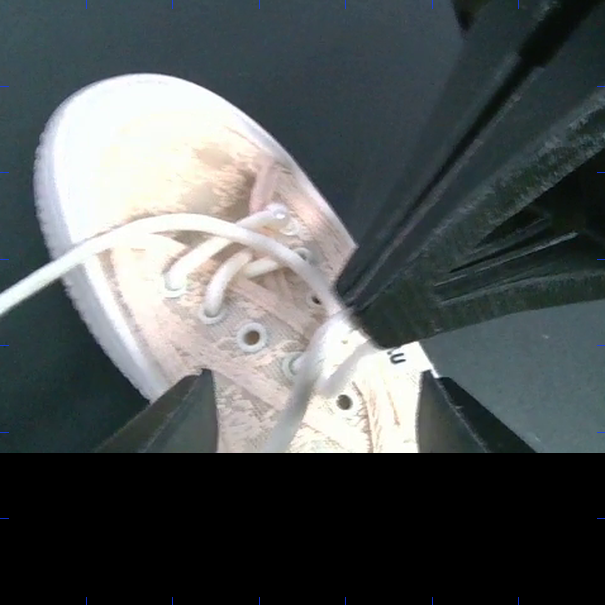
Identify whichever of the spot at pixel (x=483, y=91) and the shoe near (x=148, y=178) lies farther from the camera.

the shoe near (x=148, y=178)

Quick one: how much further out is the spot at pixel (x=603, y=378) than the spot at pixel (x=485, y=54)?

12 centimetres

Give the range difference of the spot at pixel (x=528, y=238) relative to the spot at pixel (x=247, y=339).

-3 centimetres

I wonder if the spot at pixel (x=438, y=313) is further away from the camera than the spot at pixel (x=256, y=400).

no

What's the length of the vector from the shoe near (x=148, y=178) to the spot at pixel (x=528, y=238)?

13 centimetres

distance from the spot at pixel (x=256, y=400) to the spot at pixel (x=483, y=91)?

10 centimetres

